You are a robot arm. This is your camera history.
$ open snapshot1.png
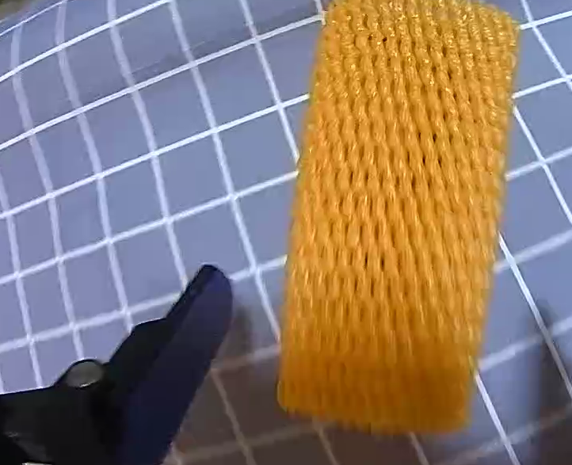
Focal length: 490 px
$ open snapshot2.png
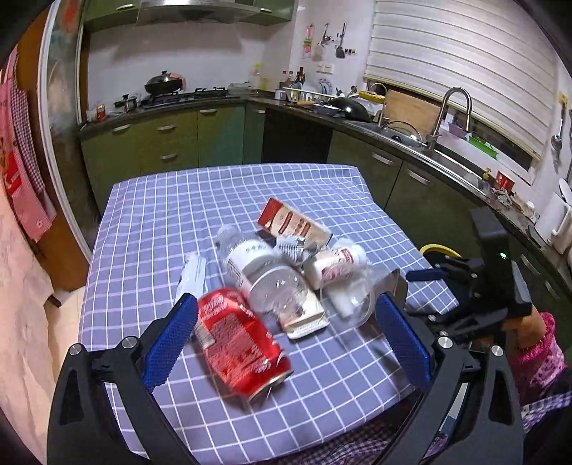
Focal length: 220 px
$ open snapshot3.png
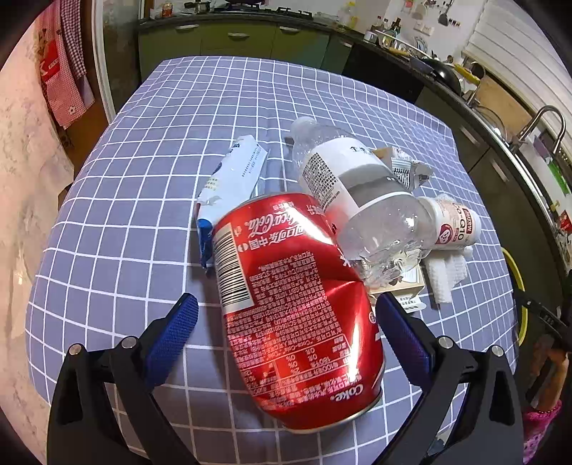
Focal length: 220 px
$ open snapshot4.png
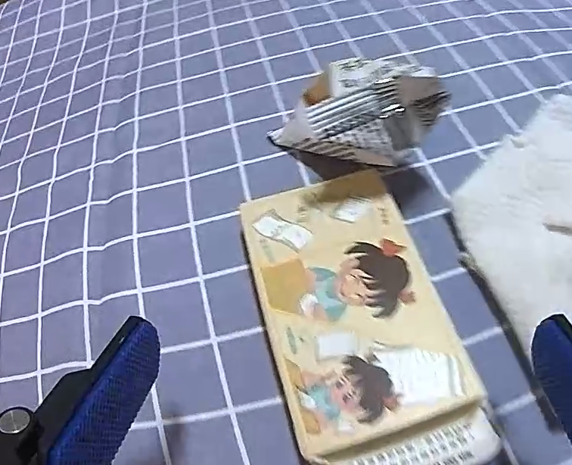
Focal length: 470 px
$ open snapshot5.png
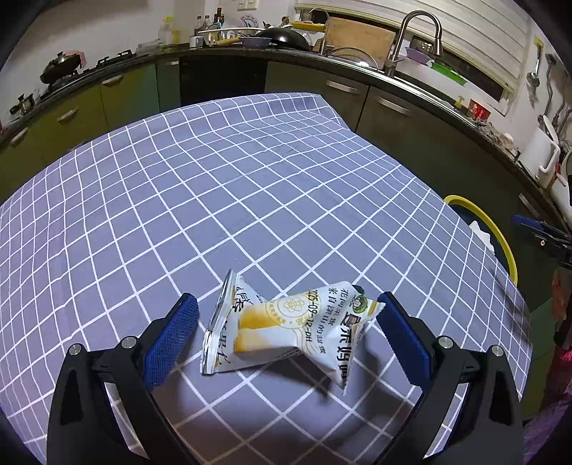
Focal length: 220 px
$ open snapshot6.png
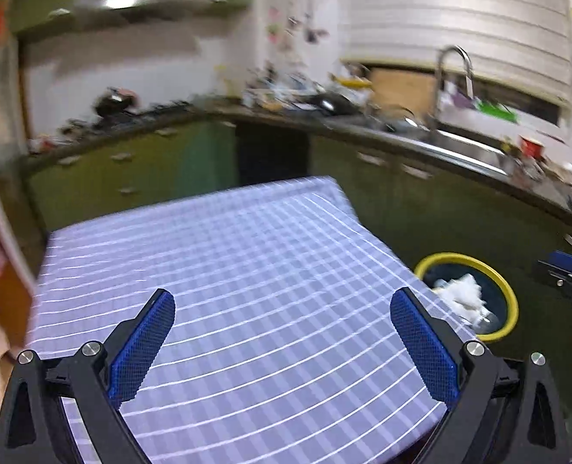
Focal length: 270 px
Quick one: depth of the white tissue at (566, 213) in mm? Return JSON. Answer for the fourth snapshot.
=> {"result_mm": 150}
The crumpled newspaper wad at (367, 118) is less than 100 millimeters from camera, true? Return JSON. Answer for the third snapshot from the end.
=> {"result": false}
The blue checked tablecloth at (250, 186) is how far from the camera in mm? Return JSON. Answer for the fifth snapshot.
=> {"result_mm": 187}
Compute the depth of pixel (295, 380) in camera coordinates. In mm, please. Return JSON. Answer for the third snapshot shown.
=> {"result_mm": 70}
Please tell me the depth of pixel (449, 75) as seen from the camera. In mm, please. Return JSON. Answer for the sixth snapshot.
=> {"result_mm": 1010}
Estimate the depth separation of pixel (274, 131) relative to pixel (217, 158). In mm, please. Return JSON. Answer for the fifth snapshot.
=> {"result_mm": 55}
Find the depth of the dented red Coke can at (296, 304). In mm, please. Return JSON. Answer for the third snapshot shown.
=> {"result_mm": 83}
